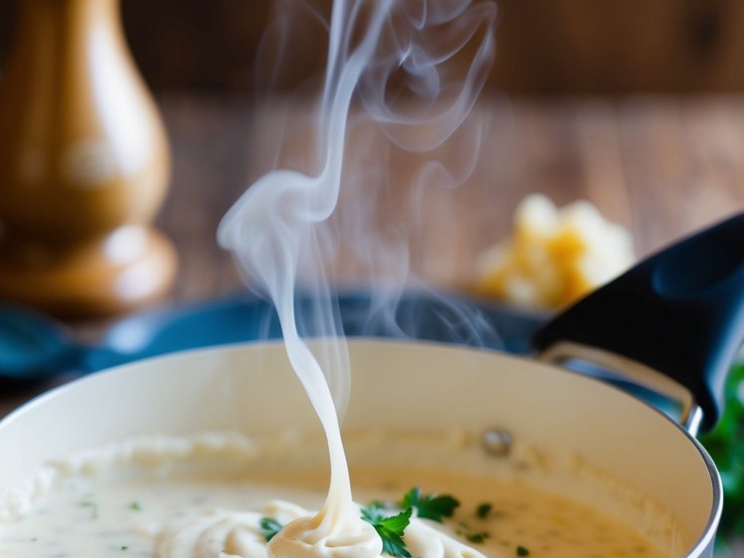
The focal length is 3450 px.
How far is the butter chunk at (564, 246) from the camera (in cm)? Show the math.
Opposite edges: (478, 261), (634, 261)
Physical size ~ 6.1 cm
Apparent size = 634 - 478 = 156 px
Depth = focal length * physical size / apparent size = 3450 * 6.1 / 156 = 134.9 cm
